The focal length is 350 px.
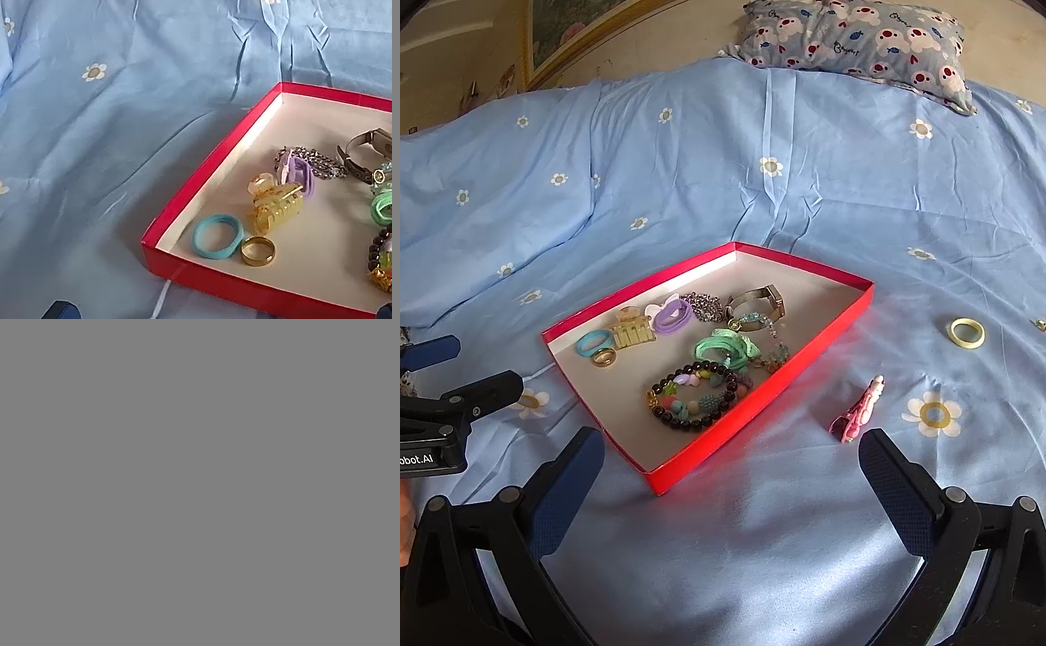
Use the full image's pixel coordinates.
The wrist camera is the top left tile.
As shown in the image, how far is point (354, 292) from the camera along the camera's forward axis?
0.184 metres

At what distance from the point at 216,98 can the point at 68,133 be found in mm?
206

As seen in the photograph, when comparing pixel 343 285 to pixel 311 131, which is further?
pixel 311 131

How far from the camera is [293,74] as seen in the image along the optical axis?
504 millimetres

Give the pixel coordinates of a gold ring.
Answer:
(258, 252)

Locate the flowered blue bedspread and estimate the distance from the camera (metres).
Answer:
[74,58], 0.635 metres

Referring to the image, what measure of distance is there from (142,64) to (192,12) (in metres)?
0.125

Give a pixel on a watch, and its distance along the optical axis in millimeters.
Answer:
(370,149), 313 millimeters

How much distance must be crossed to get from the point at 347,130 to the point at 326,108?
0.166 feet

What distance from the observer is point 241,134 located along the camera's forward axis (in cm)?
32.2

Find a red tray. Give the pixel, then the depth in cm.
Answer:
(187,201), 25.0 cm

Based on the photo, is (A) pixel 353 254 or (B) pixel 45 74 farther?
(B) pixel 45 74

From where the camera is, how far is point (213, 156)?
0.918ft

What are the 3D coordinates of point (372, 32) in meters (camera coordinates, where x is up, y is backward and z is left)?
(0.228, -0.523, -0.295)

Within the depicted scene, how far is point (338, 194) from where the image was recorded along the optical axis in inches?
10.43

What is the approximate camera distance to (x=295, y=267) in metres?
0.209

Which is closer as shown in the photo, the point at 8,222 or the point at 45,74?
the point at 8,222

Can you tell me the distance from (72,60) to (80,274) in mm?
524

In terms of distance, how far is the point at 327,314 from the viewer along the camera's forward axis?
0.156 meters

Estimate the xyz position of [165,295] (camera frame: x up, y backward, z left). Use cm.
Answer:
(-8.1, -20.1, 2.0)

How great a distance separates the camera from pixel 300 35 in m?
0.545
